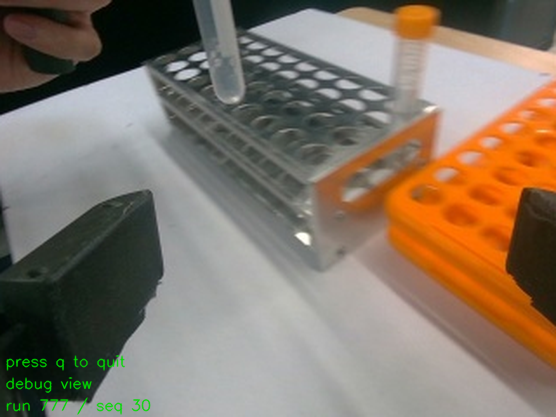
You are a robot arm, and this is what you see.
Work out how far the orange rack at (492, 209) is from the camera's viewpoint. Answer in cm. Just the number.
18.7
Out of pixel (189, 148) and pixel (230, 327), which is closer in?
pixel (230, 327)
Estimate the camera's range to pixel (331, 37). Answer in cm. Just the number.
52.2
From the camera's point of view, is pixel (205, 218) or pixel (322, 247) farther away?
pixel (205, 218)
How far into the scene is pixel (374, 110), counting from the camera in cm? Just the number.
22.6
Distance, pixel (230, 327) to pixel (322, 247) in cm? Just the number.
7.0
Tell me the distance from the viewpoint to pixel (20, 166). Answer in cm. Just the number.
38.6
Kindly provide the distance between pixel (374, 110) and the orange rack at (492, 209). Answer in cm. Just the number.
8.9
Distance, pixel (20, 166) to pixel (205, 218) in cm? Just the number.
22.4
